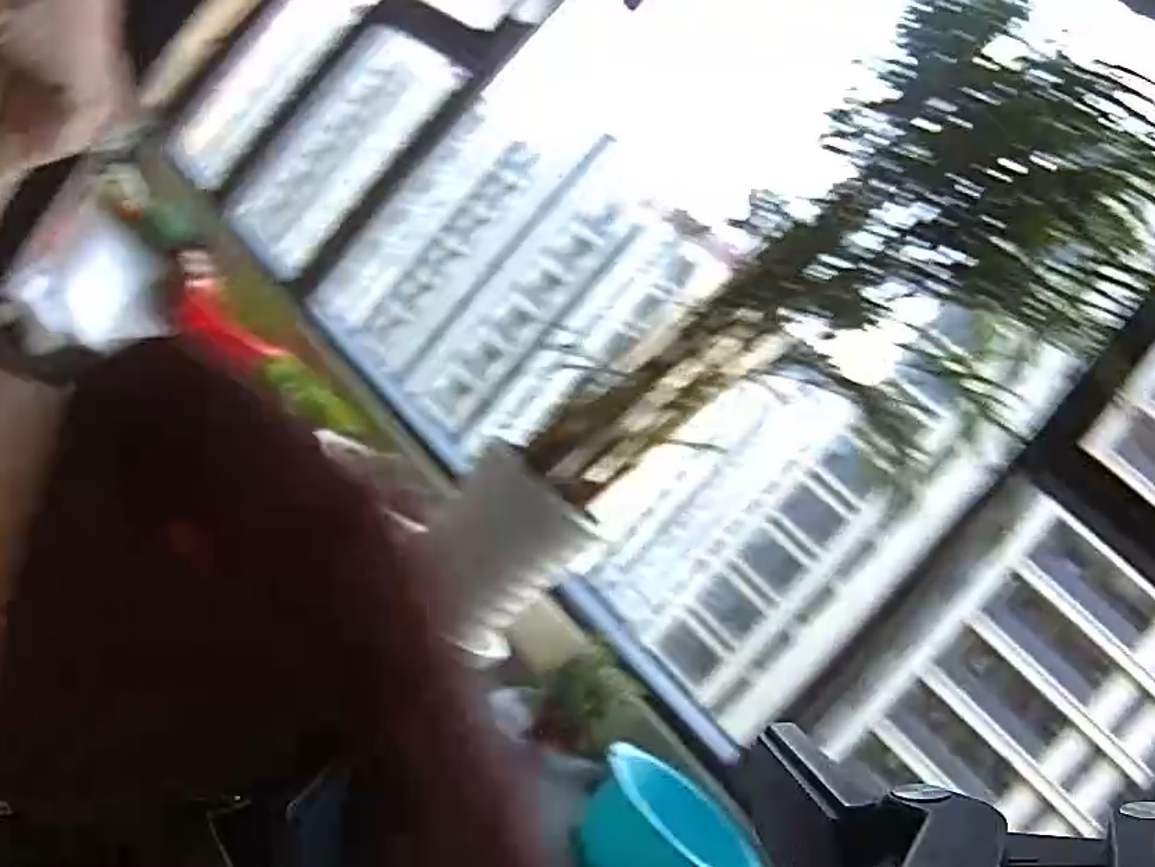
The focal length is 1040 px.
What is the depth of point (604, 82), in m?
2.706
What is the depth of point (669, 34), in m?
2.474
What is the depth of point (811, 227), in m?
2.039
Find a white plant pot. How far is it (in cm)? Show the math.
Pixel: (504, 539)
Edge pixels: (445, 506), (538, 595)
Span in pixels = sqrt((538 - 445)^2 + (595 - 506)^2) = 129 px
Real span ≈ 25.9 cm
Distance = focal length * real span / span in pixels = 1040 * 25.9 / 129 = 208.8 cm
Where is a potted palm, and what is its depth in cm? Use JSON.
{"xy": [1014, 195], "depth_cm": 190.8}
